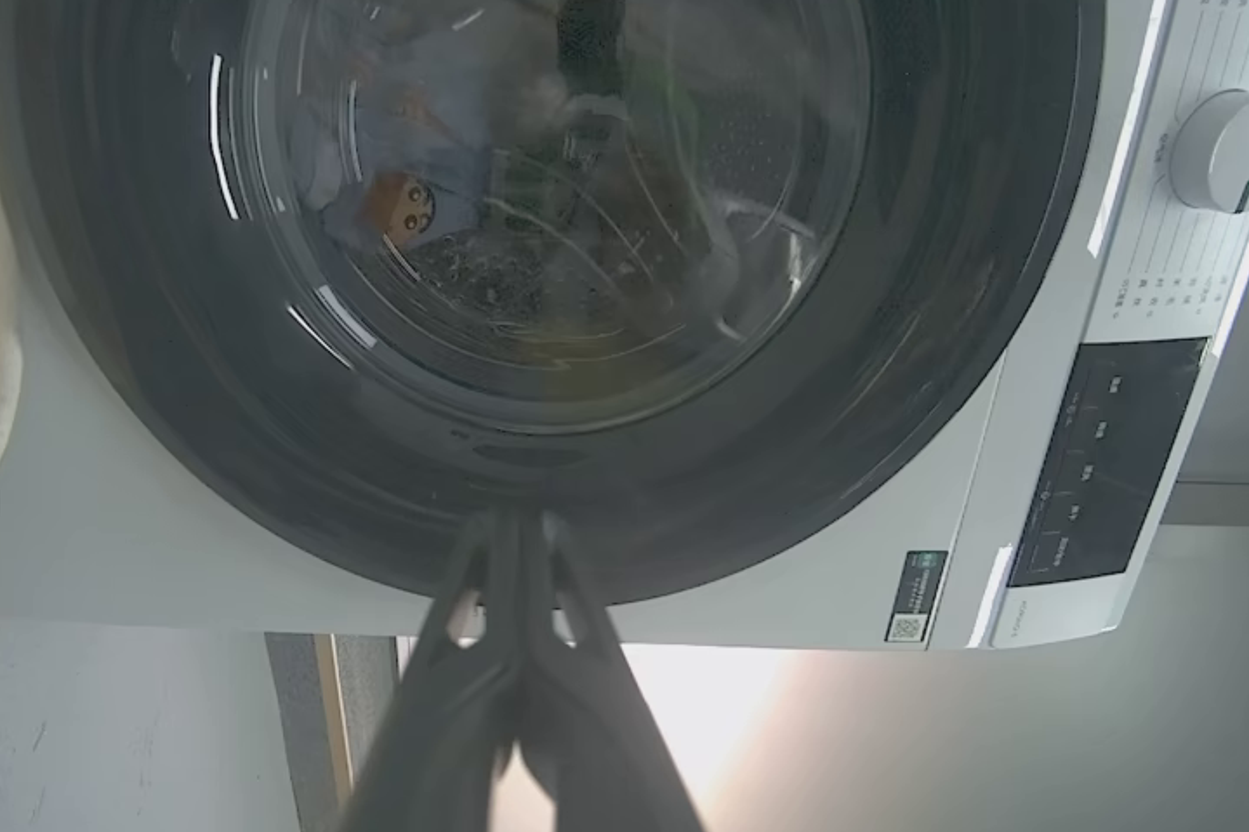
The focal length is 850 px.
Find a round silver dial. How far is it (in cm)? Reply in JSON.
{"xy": [1230, 148], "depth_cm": 44.0}
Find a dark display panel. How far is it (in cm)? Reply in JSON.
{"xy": [1098, 452], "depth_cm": 48.7}
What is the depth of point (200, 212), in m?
0.432
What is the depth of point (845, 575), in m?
0.518
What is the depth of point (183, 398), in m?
0.458
